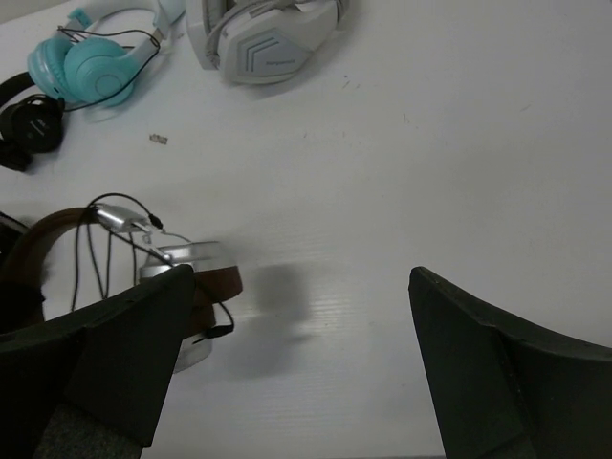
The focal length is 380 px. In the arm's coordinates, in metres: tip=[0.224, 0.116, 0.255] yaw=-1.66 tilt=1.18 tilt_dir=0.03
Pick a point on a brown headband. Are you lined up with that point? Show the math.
Brown headband: pixel (22, 268)
Spot straight below the gripper: (378, 313)
Offset right in the image ≈ -0.286 m
Offset up in the image ≈ 0.034 m
Image right, in the arm's axes = (cos(yaw), sin(yaw)) = (cos(-1.66), sin(-1.66)) = (-0.089, -0.996)
Image up, in the arm's axes = (-sin(yaw), cos(yaw)) = (0.996, -0.089)
Move = offset right × image right + offset up × image up = -0.286 × (-0.089, -0.996) + 0.034 × (0.996, -0.089) = (0.059, 0.282) m
New position = tip + move = (0.224, 0.116) + (0.059, 0.282) = (0.283, 0.398) m
Distance to move = √(0.059² + 0.282²) = 0.288 m
Lined up (within 0.02 m)? 0.288 ≥ 0.02, so no
